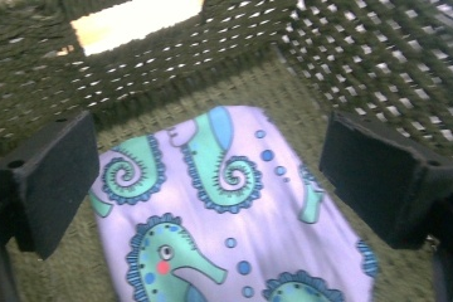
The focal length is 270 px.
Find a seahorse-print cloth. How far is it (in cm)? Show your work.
Pixel: (225, 229)
Edges: (92, 203), (334, 203)
Size in the image = 334 − 92 = 242 px
True size ≈ 15.7 cm
Depth = focal length × true size / size in the image = 270 × 15.7 / 242 = 17.5 cm
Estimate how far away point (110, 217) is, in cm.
18.2
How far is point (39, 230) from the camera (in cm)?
6.9
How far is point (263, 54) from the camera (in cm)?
25.0
